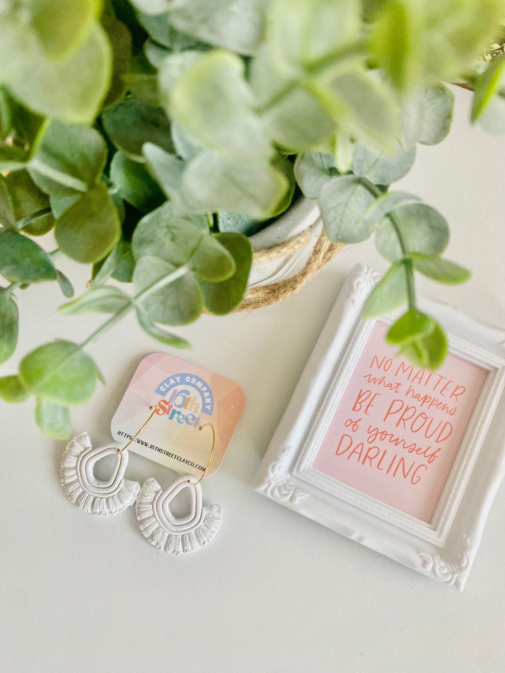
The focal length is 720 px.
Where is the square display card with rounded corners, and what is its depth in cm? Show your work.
Pixel: (179, 413)
Edges: (122, 397), (234, 429)
Apparent size = sqrt((234 - 122)^2 + (429 - 397)^2) = 116 px
Real size ≈ 6.5 cm
Distance from the camera = focal length * real size / apparent size = 720 * 6.5 / 116 = 40.3 cm
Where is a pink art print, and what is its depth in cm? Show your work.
Pixel: (400, 426)
Edges: (367, 495), (448, 355)
Apparent size = sqrt((448 - 367)^2 + (495 - 355)^2) = 162 px
Real size ≈ 8.8 cm
Distance from the camera = focal length * real size / apparent size = 720 * 8.8 / 162 = 39.1 cm
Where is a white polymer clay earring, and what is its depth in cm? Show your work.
Pixel: (174, 525)
Edges: (162, 550), (213, 427)
Apparent size = sqrt((213 - 162)^2 + (550 - 427)^2) = 133 px
Real size ≈ 7.3 cm
Distance from the camera = focal length * real size / apparent size = 720 * 7.3 / 133 = 39.5 cm
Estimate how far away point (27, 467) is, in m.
0.40
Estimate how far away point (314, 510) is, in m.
0.39
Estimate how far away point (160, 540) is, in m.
0.40
